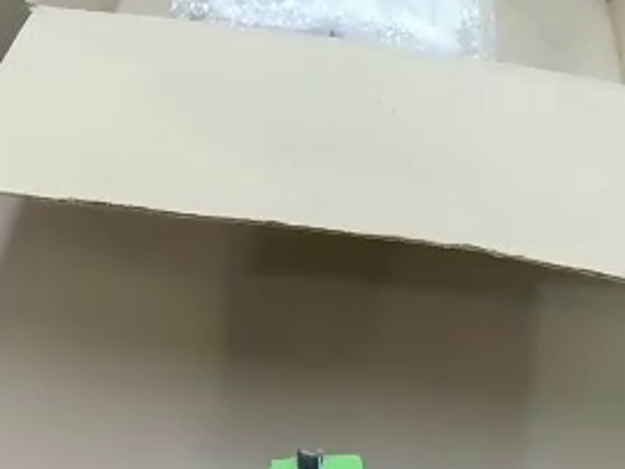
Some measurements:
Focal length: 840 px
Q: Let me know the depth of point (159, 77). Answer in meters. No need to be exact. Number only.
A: 0.35
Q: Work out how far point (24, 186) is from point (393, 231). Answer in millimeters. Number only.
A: 138
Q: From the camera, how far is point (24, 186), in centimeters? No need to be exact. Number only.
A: 30
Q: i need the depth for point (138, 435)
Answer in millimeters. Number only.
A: 367
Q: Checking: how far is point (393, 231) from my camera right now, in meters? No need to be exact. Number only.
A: 0.30
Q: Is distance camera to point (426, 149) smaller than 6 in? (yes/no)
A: no
